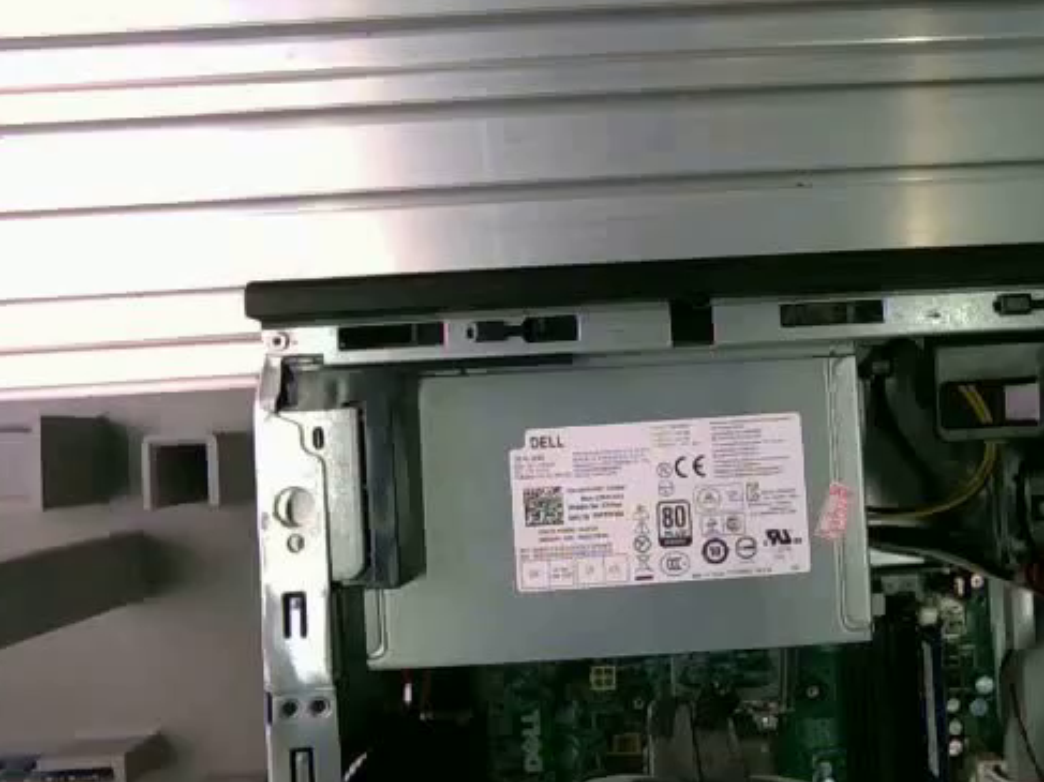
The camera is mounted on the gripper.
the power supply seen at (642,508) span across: 76 millimeters
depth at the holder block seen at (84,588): 332 millimeters
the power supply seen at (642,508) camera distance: 224 millimeters
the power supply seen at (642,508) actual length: 115 millimeters
